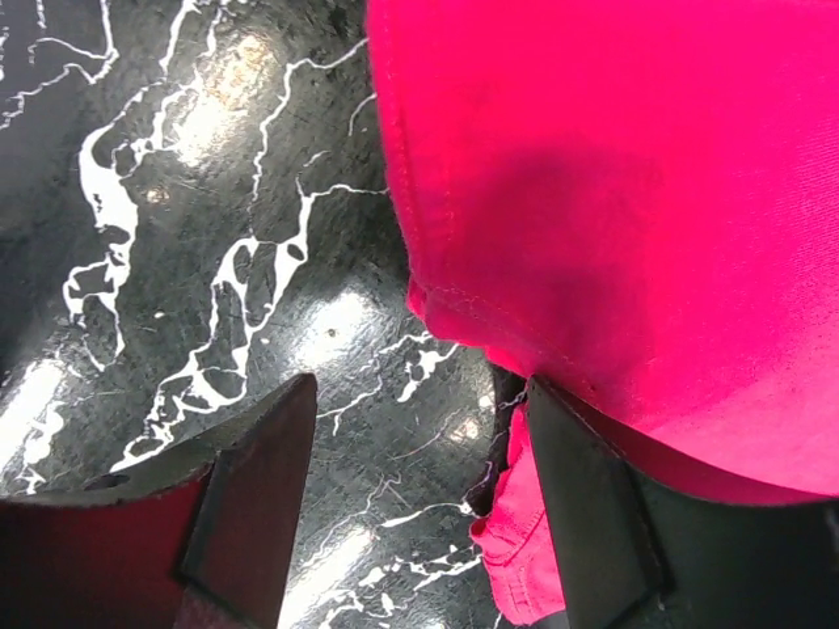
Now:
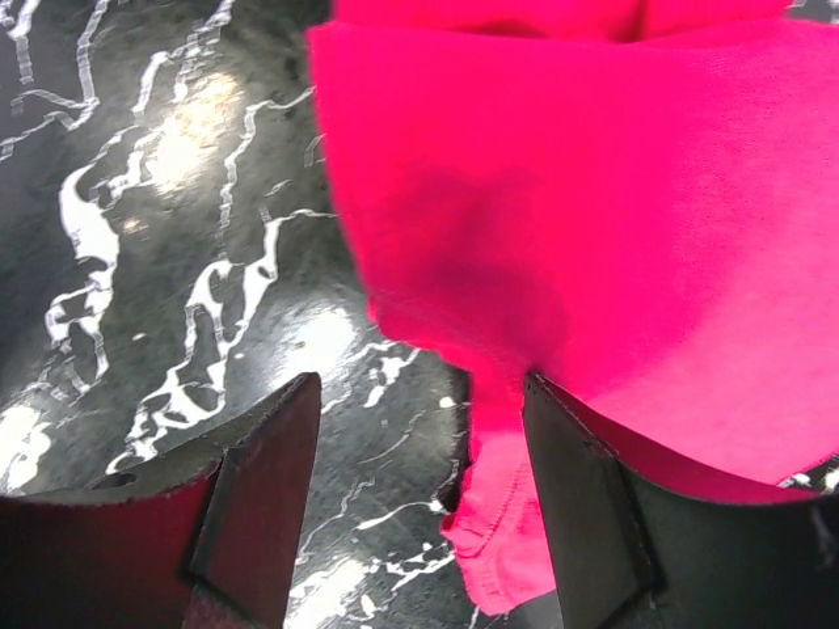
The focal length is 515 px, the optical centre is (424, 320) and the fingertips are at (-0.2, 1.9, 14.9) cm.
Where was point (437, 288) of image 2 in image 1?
[498, 287]
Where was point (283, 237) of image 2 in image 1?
[318, 215]
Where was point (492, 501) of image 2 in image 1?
[527, 508]
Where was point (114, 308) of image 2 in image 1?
[133, 284]
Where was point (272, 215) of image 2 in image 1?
[307, 189]
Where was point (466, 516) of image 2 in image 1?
[498, 523]
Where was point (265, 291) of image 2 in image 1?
[295, 273]
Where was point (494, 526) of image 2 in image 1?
[528, 534]
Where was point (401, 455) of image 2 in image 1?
[432, 454]
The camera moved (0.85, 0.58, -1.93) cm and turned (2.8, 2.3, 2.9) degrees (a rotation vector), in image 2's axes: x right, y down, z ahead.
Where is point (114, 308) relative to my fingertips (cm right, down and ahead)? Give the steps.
Match in image 1: (133, 284)
Lens distortion: small
Without the rotation = (133, 284) rotated by (-2.8, -2.3, -2.9) degrees = (105, 324)
Parallax in y = 324 - 308 = 16 px
Pixels from centre = 324 - 320 = 4 px
Depth = (focal length * move down - pixels from centre * move ahead) / parallax = (515 * 0.58 - 4 * (-1.93)) / 16 = (298.7 - (-7.72)) / 16 = 306.42 / 16 = 19.2 cm
Right of the camera: about -11.7 cm
Down from the camera: about -0.4 cm
From the fingertips = (right, down, depth) - fingertips = (-11.7, -0.4, 19.2) - (-0.2, 1.9, 14.9) = (-11.5, -2.3, 4.3) cm
Between the fingers? no
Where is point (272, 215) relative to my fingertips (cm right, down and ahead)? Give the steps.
Match in image 1: (307, 189)
Lens distortion: small
Without the rotation = (307, 189) rotated by (-2.8, -2.3, -2.9) degrees = (281, 221)
Parallax in x = 281 - 272 = 9 px, too small to triangulate
Depth: about 19.5 cm
Right of the camera = (x - centre x) * depth / focal length = (272 - 424) * 19.5 / 515 = -5.8 cm
Down from the camera = (y - centre y) * depth / focal length = (215 - 320) * 19.5 / 515 = -4.0 cm
From the fingertips = (right, down, depth) - fingertips = (-5.8, -4.0, 19.5) - (-0.2, 1.9, 14.9) = (-5.6, -5.9, 4.6) cm
Between the fingers? no
